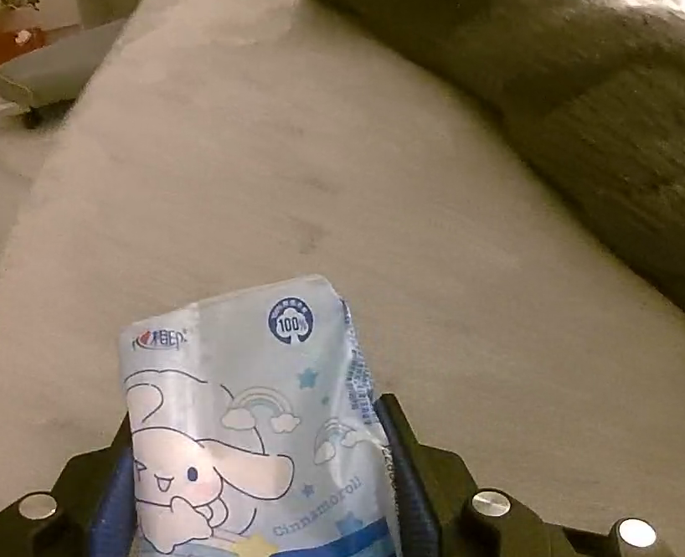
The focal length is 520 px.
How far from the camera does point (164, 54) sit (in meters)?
0.353

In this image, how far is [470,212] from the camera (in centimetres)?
23.6

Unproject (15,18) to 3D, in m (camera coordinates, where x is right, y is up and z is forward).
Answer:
(-0.971, 0.809, 1.190)

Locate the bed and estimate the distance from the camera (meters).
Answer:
(432,227), 0.229 meters

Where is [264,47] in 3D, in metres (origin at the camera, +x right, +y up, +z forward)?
(-0.054, 0.171, 0.350)

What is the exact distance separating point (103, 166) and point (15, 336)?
118mm

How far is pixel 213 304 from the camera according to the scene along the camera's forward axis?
115mm

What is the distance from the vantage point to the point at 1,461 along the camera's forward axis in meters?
0.150

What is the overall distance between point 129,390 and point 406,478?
0.061 meters

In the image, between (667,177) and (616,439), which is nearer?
(616,439)

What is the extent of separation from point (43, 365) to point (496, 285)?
0.188m

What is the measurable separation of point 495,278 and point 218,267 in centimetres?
11.7

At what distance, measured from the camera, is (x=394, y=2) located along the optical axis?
1.072 feet

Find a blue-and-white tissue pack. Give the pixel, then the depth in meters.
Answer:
(252, 449), 0.097 meters

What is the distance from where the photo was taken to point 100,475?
0.269 feet

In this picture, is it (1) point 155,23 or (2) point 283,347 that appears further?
(1) point 155,23

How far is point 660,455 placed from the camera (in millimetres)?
157

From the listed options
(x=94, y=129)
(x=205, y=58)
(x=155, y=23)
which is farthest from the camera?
(x=155, y=23)

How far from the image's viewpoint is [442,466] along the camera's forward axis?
93mm
